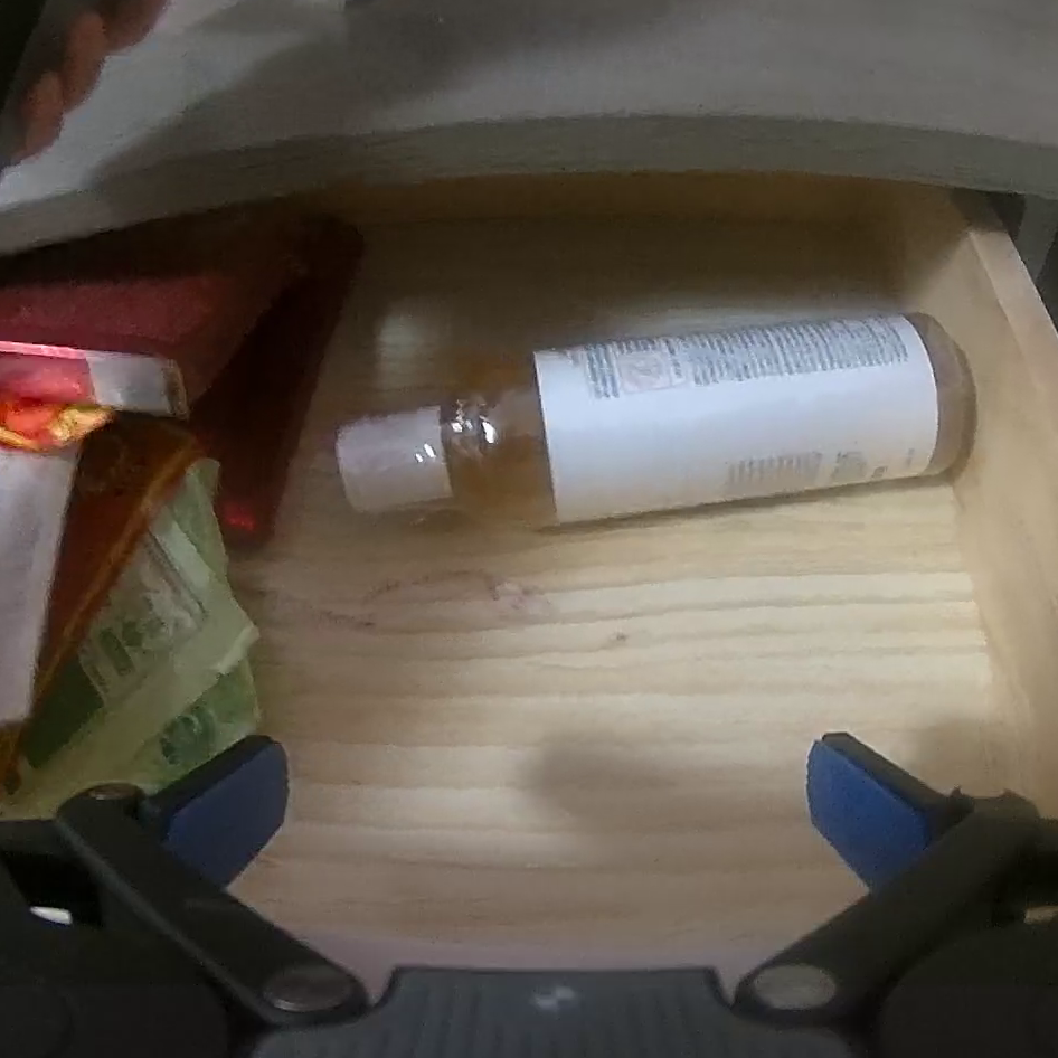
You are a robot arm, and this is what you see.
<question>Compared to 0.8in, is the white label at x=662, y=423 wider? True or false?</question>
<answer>True.</answer>
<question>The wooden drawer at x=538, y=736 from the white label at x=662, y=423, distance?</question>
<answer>My estimate is 3.4in.</answer>
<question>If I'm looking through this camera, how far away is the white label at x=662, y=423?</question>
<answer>Roughly 8.1in.</answer>
